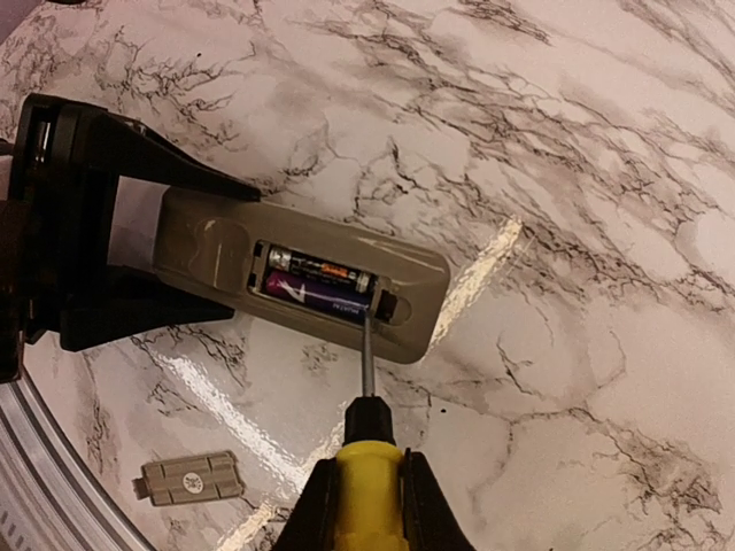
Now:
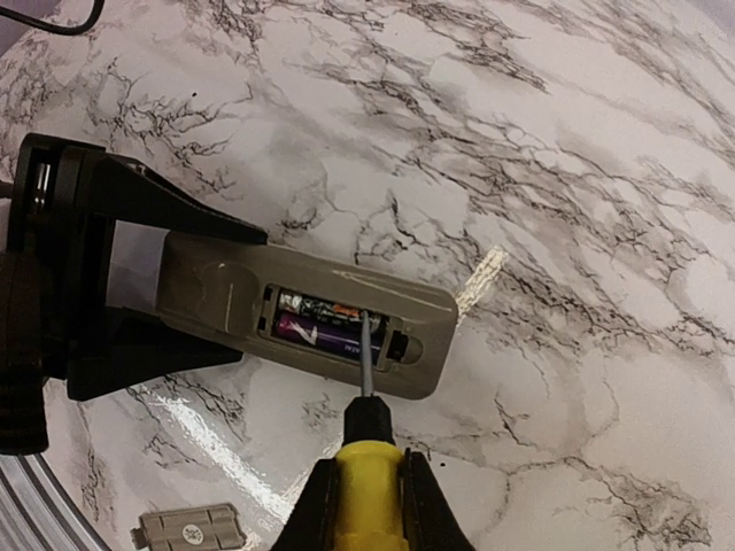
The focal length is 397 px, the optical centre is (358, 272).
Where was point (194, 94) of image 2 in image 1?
[199, 55]
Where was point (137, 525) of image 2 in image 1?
[139, 475]
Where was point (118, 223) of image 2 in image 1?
[121, 178]
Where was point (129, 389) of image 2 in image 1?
[133, 338]
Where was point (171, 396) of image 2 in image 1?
[174, 343]
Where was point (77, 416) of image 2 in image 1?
[84, 368]
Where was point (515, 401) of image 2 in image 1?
[518, 347]
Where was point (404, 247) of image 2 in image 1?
[405, 191]
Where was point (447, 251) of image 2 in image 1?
[448, 195]
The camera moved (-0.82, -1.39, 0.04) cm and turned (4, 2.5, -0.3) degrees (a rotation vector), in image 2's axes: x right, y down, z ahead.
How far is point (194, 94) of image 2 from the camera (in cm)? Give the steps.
Same point in image 1: (199, 55)
Lens distortion: too large to triangulate
Estimated depth ≈ 23.5 cm
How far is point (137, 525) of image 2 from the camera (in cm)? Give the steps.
Same point in image 1: (139, 475)
Lens distortion: too large to triangulate
Estimated depth ≈ 15.6 cm
